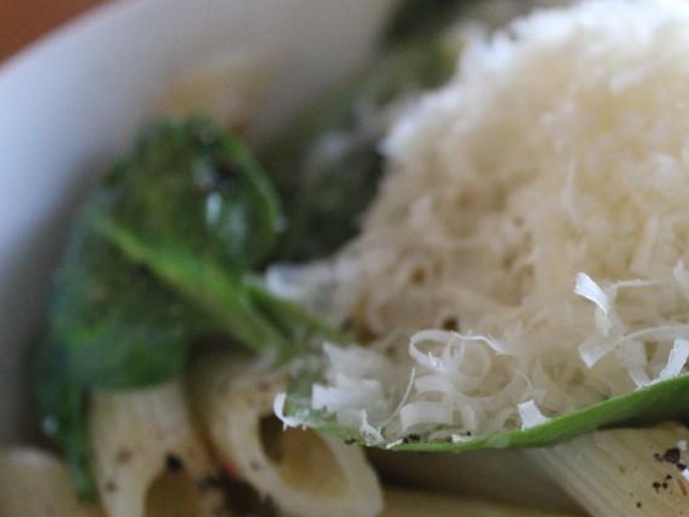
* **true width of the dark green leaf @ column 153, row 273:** 29 mm
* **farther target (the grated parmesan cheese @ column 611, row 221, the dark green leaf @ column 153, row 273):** the dark green leaf
